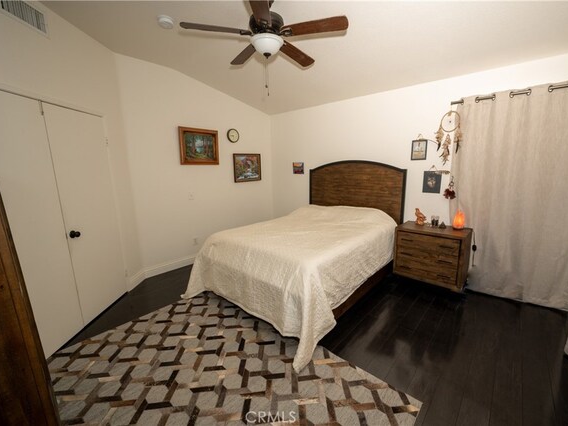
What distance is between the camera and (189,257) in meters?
3.97

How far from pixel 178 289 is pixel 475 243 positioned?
3.59m

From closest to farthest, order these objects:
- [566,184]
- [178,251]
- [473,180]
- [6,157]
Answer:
[6,157]
[566,184]
[473,180]
[178,251]

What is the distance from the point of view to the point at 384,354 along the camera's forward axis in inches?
77.4

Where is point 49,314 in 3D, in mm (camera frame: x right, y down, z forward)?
(-1910, 831, 2103)

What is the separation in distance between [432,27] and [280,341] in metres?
2.98

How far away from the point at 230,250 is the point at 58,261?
1.44 meters

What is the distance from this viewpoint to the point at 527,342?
201 cm

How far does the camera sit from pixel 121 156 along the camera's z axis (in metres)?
3.08

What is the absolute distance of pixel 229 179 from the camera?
4315mm

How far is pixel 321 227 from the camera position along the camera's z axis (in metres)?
3.01

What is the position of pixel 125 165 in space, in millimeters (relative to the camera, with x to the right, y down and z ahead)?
(-1957, -585, 3162)

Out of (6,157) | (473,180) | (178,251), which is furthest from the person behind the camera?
(178,251)

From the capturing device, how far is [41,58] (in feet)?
6.95

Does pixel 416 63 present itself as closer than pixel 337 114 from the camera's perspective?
Yes

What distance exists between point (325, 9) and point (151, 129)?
2537mm

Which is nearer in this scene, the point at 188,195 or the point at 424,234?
the point at 424,234

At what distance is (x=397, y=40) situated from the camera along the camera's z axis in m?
2.32

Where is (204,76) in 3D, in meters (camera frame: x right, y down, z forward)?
(-1.12, -1.93, 3.59)

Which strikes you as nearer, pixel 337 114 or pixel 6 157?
pixel 6 157

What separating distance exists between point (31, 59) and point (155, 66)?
1.50 metres

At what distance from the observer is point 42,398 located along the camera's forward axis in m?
1.01

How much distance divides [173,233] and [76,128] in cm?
174
